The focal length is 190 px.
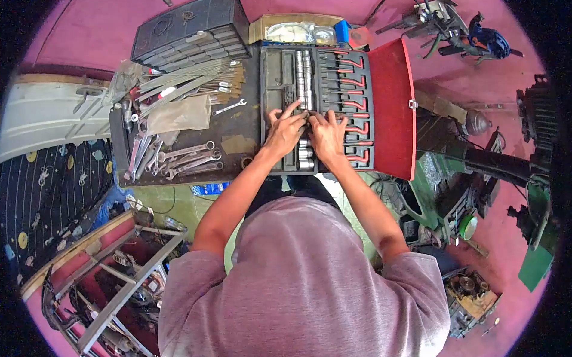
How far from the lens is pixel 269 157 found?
0.451 m

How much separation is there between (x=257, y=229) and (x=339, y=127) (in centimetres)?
30.4

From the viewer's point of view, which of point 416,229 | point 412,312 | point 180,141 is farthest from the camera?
point 416,229

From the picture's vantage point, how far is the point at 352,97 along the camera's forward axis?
1.543 ft

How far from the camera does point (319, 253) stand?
0.821 feet

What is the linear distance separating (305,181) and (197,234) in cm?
62.1

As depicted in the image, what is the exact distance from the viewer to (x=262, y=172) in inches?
17.25

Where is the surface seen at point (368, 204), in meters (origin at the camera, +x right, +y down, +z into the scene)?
(0.178, 0.056, 0.370)

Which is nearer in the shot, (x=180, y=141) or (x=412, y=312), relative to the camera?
(x=412, y=312)

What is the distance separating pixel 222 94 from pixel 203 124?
10.4 cm

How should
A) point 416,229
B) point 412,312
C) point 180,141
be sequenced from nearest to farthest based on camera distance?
point 412,312
point 180,141
point 416,229

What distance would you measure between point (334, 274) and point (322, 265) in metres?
0.023

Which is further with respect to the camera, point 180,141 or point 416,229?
point 416,229

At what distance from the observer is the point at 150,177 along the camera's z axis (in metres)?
0.547

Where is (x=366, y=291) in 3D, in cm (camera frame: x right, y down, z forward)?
(9.6, 13.2, 17.4)

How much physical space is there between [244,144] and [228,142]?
51 millimetres

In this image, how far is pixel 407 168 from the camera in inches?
15.29

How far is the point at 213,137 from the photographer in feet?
1.717

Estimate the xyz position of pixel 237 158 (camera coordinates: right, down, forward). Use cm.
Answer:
(-14.5, -6.1, 54.0)

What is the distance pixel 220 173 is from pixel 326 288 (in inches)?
18.29

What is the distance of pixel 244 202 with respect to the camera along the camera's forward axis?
399 mm

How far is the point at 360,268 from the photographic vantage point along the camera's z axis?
8.54 inches
